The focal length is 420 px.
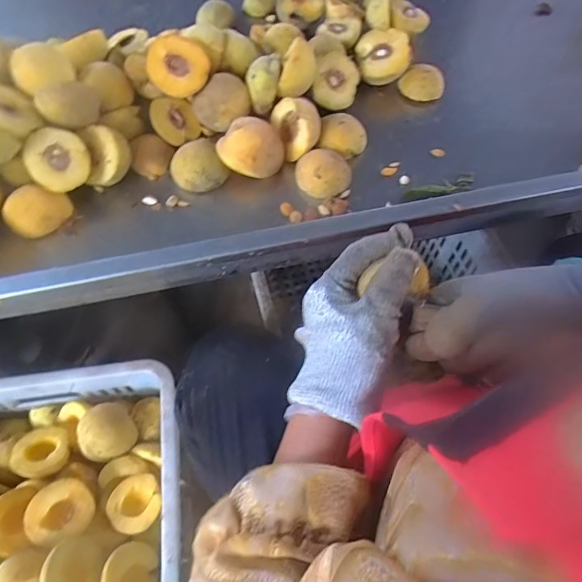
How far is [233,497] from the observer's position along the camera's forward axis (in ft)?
0.842

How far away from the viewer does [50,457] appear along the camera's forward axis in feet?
1.688

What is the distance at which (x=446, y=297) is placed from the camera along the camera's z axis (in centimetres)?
30.0

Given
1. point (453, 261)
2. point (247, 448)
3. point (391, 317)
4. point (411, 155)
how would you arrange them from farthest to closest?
1. point (453, 261)
2. point (411, 155)
3. point (247, 448)
4. point (391, 317)

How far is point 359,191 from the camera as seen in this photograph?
503 mm

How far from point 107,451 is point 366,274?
1.353ft

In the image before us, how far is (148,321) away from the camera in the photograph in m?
0.850

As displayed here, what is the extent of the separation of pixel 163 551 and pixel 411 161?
0.587 m

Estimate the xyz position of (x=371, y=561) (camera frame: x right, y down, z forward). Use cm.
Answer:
(2.9, 9.8, 15.3)

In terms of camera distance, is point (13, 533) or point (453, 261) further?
point (453, 261)

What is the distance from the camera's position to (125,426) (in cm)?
53.7

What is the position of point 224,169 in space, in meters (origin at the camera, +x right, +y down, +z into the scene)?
(-0.079, -0.144, 0.500)

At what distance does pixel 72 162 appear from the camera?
1.502 ft

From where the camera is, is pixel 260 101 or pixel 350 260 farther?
pixel 260 101

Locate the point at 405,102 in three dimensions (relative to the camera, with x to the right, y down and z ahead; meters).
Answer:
(0.163, -0.268, 0.598)

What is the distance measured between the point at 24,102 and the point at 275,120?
0.895ft

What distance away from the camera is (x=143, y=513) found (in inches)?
18.99

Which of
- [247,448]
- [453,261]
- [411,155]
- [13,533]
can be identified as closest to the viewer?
[247,448]

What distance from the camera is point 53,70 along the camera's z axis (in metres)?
0.465

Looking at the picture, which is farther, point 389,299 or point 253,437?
point 253,437

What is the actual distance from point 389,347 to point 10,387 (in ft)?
1.566

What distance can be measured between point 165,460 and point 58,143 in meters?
0.365

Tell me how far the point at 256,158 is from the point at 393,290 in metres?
0.278
